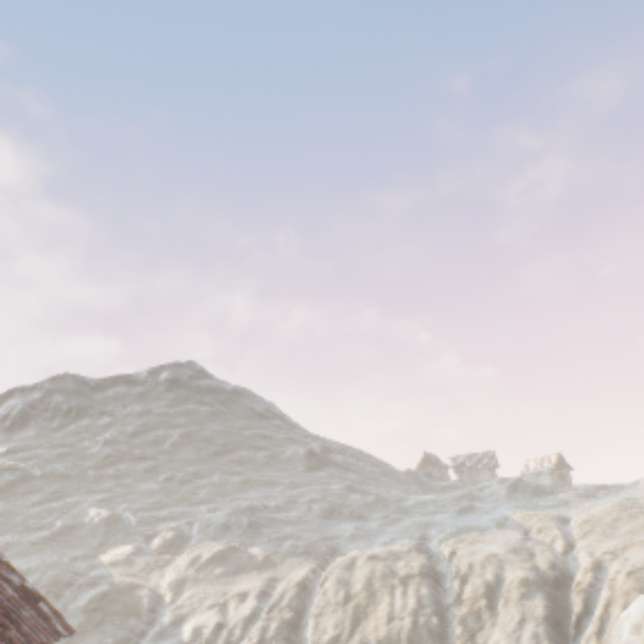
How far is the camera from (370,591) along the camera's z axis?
4706cm

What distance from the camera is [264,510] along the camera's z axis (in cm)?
7278

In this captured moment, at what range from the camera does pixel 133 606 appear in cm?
4941

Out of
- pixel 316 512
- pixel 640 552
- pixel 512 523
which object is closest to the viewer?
pixel 640 552

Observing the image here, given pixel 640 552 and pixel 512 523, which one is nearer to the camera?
pixel 640 552

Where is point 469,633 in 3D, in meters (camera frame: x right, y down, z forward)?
(8.57, 18.48, 40.39)

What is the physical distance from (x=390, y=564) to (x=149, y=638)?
58.8ft

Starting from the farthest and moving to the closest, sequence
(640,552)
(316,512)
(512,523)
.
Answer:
(316,512)
(512,523)
(640,552)

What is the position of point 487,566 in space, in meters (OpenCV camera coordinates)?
(11.20, 17.02, 47.87)

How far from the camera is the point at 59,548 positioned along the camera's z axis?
6358 centimetres

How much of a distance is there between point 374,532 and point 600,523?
20007mm

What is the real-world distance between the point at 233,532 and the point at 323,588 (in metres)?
18.1

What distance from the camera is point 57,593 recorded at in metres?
52.2

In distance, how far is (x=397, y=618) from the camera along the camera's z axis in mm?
43342

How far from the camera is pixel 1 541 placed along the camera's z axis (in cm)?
6502

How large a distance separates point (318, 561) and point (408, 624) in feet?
51.9

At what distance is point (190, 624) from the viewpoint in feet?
151

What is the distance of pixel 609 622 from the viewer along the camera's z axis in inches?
1474

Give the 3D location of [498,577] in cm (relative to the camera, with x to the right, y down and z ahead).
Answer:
(1144, 1700, 4571)

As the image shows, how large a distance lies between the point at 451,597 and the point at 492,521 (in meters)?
18.0

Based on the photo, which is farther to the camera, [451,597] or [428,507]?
[428,507]

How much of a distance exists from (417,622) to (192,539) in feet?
96.7
